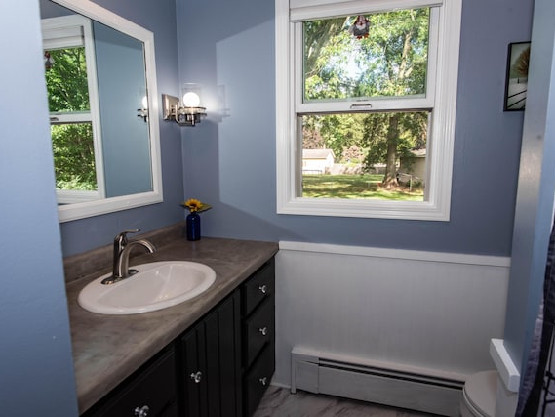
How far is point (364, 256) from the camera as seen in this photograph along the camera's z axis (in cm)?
189

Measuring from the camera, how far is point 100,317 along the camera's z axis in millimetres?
1055

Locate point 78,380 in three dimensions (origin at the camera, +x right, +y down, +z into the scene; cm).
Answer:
(-43, 37, 74)

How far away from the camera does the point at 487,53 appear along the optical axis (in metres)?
1.58

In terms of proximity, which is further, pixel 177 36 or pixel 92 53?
pixel 177 36

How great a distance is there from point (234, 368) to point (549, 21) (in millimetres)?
1576

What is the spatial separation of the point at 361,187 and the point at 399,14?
93 cm

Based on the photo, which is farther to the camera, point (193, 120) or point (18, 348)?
point (193, 120)

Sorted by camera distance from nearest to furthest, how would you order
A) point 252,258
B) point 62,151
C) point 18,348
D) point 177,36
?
point 18,348
point 62,151
point 252,258
point 177,36

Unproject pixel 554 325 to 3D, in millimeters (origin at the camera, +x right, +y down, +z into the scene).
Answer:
(553, 234, 655)

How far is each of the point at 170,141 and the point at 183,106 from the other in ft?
0.71

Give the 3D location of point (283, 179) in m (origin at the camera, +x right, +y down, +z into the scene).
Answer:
(0.04, -0.17, 1.95)

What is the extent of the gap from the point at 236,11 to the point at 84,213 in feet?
4.50

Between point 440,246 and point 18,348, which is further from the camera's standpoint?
point 440,246

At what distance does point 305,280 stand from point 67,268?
3.98ft

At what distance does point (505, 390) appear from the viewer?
95 cm

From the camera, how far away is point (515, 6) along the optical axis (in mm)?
1522

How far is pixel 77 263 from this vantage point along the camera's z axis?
4.56 feet

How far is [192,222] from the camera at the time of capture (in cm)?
203

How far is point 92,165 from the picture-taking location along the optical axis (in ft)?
4.96

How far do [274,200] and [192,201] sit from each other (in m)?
0.49

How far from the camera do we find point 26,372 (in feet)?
1.71

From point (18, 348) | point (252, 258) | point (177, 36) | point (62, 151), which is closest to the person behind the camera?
point (18, 348)
